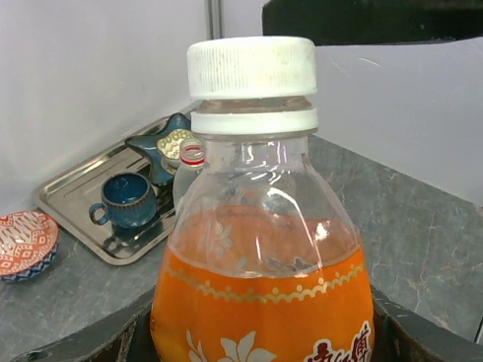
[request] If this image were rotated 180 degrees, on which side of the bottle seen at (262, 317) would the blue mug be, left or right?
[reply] right
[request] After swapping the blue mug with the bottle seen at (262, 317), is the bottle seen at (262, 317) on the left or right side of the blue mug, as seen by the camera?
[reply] left
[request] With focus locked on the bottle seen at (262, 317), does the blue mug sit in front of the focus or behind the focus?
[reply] behind the focus
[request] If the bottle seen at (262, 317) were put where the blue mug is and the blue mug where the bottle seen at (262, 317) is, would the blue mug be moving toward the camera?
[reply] yes
